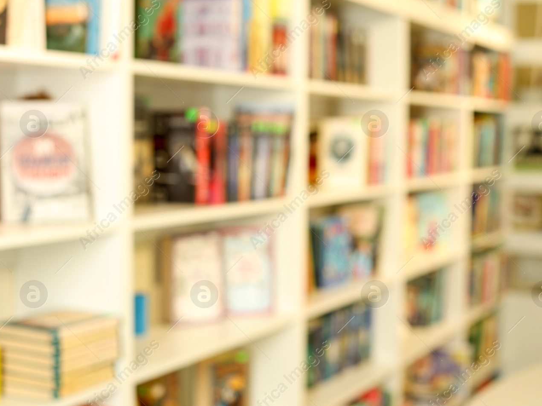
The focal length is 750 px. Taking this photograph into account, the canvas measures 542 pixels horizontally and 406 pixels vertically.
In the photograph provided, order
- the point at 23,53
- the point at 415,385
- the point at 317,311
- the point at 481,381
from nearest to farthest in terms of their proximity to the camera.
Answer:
1. the point at 23,53
2. the point at 317,311
3. the point at 415,385
4. the point at 481,381

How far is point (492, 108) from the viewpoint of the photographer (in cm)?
416

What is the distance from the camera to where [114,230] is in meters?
1.83

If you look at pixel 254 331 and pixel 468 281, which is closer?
pixel 254 331

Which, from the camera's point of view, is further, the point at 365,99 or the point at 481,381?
the point at 481,381

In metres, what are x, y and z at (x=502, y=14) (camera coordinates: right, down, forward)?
(1.35, -1.10, 4.33)

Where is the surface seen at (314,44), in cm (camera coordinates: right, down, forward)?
(15, -56, 264)

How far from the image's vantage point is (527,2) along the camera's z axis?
4442 millimetres

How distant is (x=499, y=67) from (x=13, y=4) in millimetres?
3215

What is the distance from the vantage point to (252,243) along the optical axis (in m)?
2.46

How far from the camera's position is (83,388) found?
5.82 feet

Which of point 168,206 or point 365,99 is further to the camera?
point 365,99

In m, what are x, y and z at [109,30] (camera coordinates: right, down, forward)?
(-0.38, -0.41, 1.79)

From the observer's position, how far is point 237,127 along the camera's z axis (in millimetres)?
2257

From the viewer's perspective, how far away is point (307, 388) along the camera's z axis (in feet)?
9.07

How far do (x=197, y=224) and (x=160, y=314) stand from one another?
1.14ft

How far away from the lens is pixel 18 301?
2.01m

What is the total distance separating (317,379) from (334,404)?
5.8 inches

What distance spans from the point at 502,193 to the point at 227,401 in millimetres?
2661

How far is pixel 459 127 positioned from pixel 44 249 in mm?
2443

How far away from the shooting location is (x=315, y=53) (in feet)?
8.67

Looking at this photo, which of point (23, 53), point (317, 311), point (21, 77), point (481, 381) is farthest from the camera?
point (481, 381)

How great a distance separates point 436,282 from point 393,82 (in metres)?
1.15
